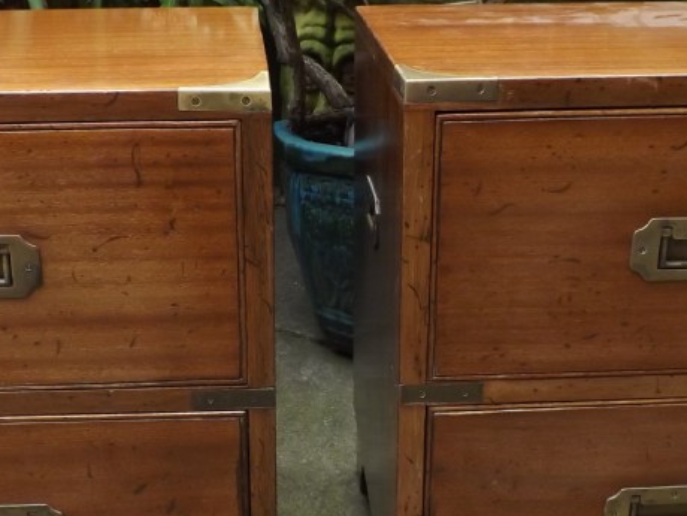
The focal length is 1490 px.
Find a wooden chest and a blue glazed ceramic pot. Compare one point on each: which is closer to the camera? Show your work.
Wooden chest: pixel (660, 326), depth ~ 105.8 cm
Blue glazed ceramic pot: pixel (321, 228), depth ~ 172.6 cm
Depths: 105.8 < 172.6
Closer: wooden chest
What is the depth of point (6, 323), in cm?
103.7
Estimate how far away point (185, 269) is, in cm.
103.0
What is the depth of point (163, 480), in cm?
109.3
